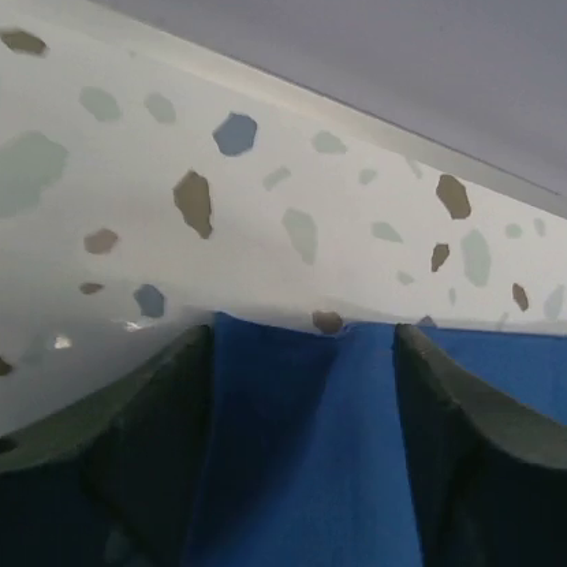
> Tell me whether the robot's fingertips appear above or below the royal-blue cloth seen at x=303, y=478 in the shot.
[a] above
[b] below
a
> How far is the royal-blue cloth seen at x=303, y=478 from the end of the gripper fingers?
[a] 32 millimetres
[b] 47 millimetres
b
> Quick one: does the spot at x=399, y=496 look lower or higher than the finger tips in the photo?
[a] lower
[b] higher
a
